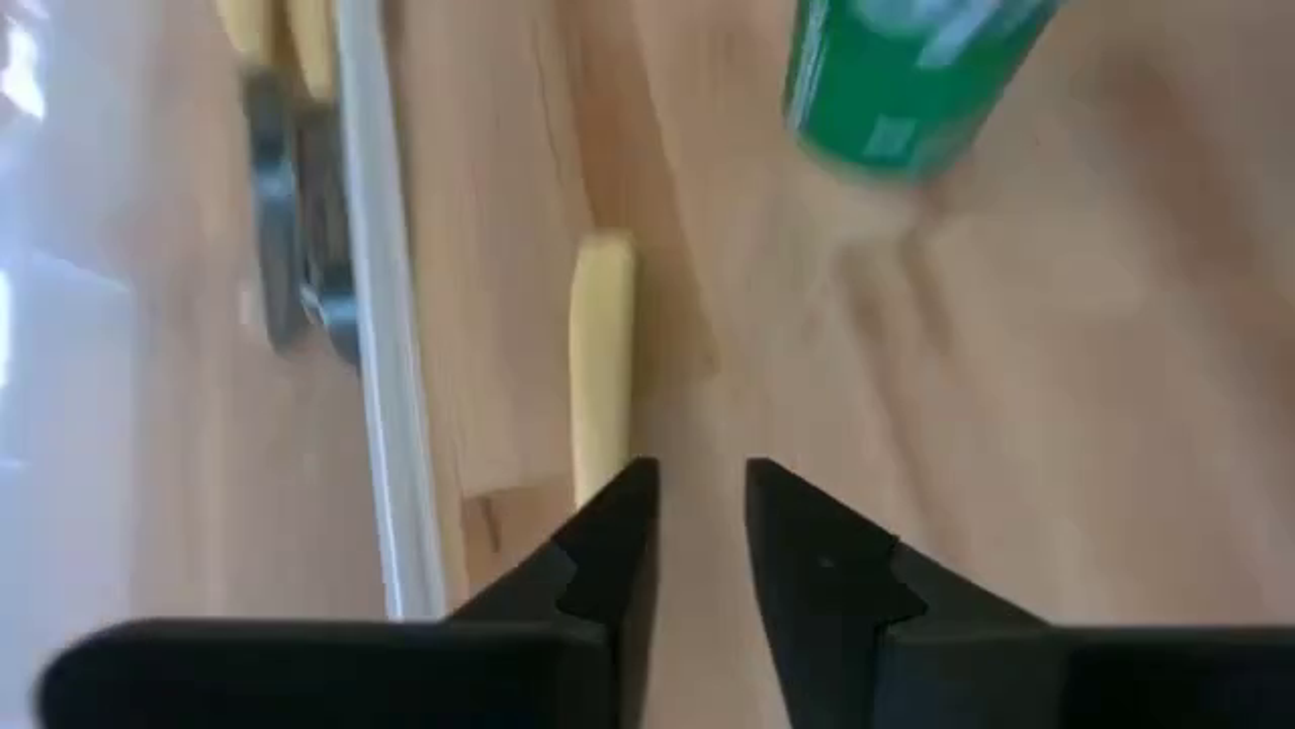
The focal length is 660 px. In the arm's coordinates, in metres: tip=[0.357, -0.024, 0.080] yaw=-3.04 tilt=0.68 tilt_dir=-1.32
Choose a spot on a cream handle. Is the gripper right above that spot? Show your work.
Cream handle: pixel (603, 355)
Going straight down, the gripper lands at: (724, 529)
Error right in the picture ≈ -0.036 m
Error up in the picture ≈ 0.053 m
Picture right, in the arm's axes = (cos(yaw), sin(yaw)) = (cos(-3.04), sin(-3.04)) = (-0.995, -0.101)
Picture up, in the arm's axes = (-sin(yaw), cos(yaw)) = (0.101, -0.995)
Move = error right × picture right + error up × picture up = -0.036 × (-0.995, -0.101) + 0.053 × (0.101, -0.995) = (0.041, -0.049) m
Goal = tip + move = (0.357, -0.024) + (0.041, -0.049) = (0.398, -0.073) m
Distance to move = √(0.041² + (-0.049)²) = 0.064 m
Lined up (within 0.02 m)? 0.064 ≥ 0.02, so no
